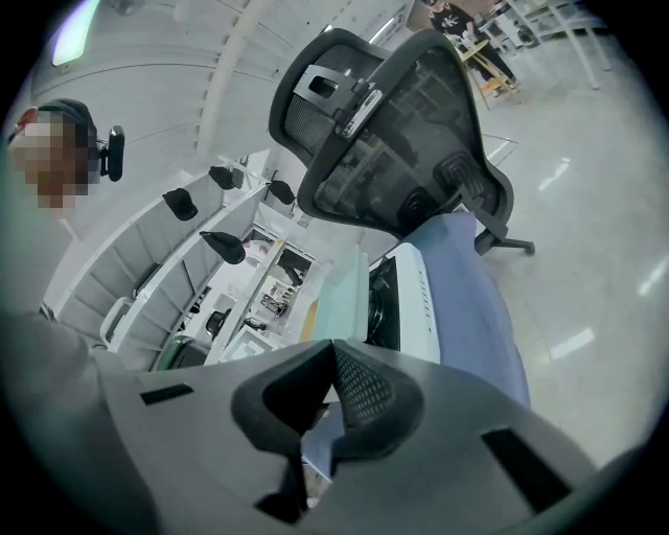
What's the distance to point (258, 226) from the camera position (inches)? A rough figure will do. roughly 67 inches
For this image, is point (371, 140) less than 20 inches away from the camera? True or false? true
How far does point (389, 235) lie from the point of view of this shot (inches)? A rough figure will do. roughly 39 inches
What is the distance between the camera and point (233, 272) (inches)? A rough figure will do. roughly 153 inches
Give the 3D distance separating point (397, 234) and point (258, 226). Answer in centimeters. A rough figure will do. roughly 165 centimeters
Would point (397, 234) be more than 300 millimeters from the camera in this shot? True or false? true
